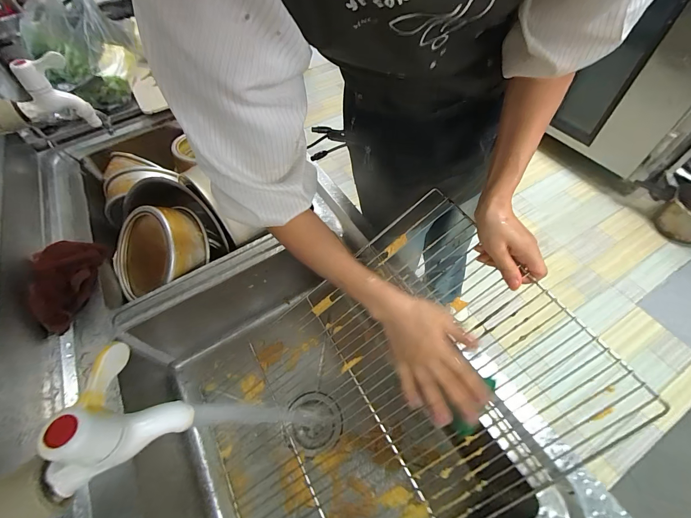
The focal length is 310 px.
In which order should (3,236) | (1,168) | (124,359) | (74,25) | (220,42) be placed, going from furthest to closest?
(74,25) > (1,168) > (3,236) > (220,42) > (124,359)

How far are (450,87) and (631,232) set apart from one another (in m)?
1.564

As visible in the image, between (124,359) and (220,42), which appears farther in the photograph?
(220,42)

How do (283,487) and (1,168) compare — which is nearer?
(283,487)

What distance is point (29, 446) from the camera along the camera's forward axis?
14.63 inches

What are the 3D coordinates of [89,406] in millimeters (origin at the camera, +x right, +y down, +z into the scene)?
(-138, 80, 166)

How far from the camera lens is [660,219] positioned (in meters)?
1.413

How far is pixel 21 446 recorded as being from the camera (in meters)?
0.366

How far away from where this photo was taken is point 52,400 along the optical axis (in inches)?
17.12

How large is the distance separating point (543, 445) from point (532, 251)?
0.243 metres

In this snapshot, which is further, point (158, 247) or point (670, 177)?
point (670, 177)

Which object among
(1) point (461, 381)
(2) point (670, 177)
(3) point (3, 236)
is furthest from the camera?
(2) point (670, 177)

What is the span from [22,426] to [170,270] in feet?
0.863

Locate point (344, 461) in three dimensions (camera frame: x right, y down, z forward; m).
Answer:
(-0.001, 0.362, 0.551)

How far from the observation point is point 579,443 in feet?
1.196

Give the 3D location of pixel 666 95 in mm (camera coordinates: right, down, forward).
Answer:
(1253, -638, 1200)

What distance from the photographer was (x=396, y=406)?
0.451m

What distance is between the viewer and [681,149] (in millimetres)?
1337

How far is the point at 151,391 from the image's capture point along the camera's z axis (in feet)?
1.851

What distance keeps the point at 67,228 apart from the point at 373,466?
29.76 inches

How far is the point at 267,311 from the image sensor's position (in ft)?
2.282

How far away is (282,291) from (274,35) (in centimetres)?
51.4

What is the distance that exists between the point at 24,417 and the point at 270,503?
36.7 cm
